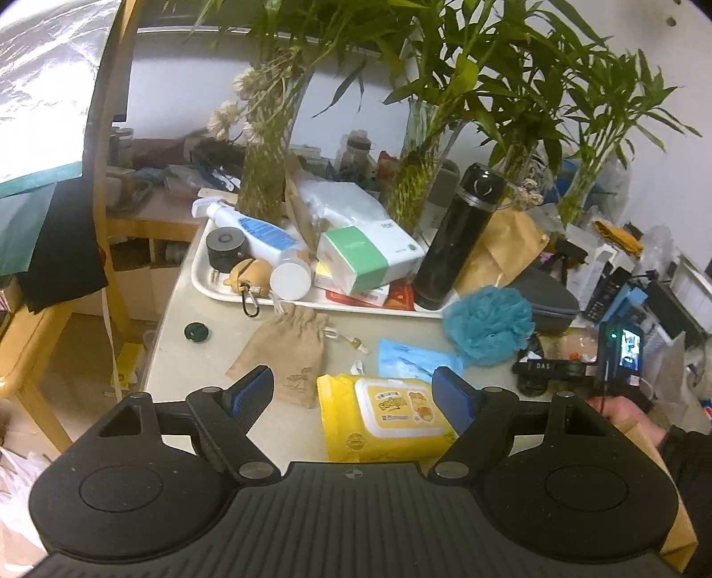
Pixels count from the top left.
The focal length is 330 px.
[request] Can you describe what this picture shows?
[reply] A black two-fingered gripper faces a cluttered table with a yellow wipes pack, a small cloth pouch, a tray full of items and leafy green stems in glass vases, while a person's hand is visible at the right.
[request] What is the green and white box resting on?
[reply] It is resting among other items on the white tray.
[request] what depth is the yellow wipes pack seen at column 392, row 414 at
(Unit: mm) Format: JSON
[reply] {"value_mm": 279}
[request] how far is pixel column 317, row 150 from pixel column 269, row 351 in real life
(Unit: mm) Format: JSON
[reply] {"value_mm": 730}
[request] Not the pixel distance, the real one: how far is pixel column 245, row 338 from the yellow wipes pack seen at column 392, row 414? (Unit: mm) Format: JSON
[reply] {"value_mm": 203}
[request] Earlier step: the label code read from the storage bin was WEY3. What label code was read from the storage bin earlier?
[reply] WEY3
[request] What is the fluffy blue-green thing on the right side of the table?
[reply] It looks like a mesh bath sponge.
